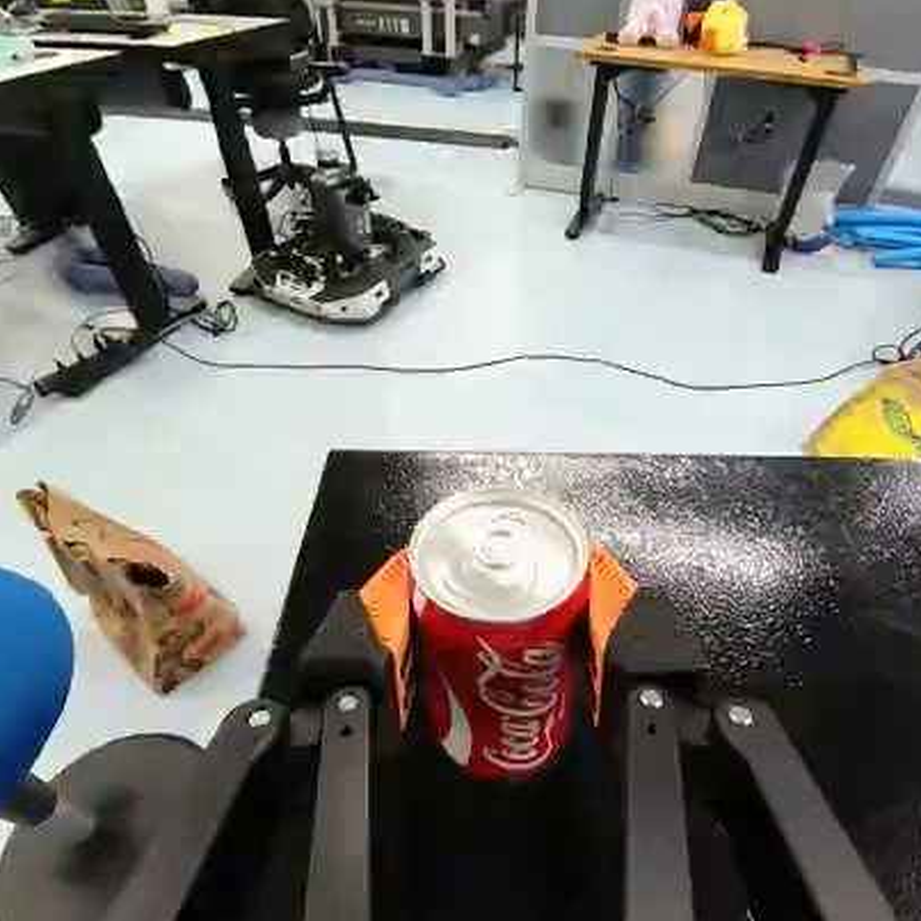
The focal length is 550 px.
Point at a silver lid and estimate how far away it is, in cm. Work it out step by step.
Position in the image: (501, 556)
Edge pixels: (409, 549), (585, 564)
Size in pixels = sqrt((585 - 409)**2 + (564 - 549)**2) = 177 px
Real size ~ 5.6 cm
Distance from the camera = focal length * real size / size in pixels = 550 * 5.6 / 177 = 17.4 cm
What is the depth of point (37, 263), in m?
2.25
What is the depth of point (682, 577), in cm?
28.8
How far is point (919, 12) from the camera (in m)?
2.08
